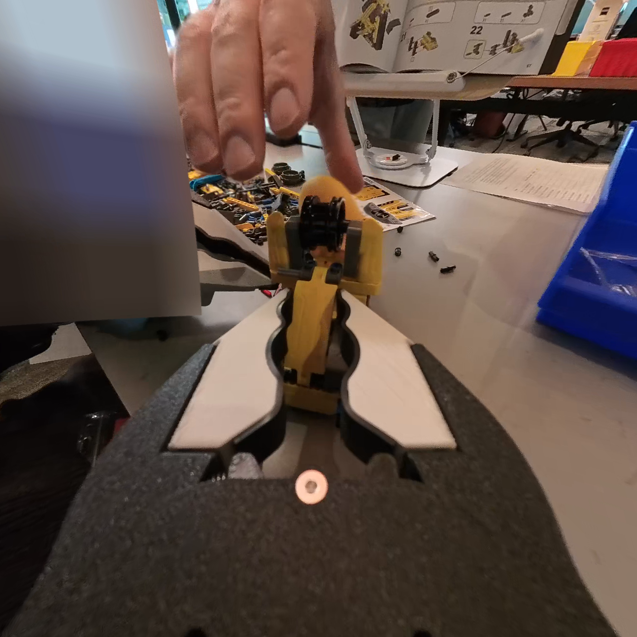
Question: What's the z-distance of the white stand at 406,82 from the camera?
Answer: 14.6 in or so.

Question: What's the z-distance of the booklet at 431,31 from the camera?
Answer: 13.5 in or so.

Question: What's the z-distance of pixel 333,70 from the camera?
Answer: 7.0 in or so.

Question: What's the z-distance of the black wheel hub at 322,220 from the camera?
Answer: 5.5 in or so.

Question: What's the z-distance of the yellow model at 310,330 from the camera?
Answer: 5.7 in or so.

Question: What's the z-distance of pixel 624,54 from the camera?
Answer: 40.7 in or so.

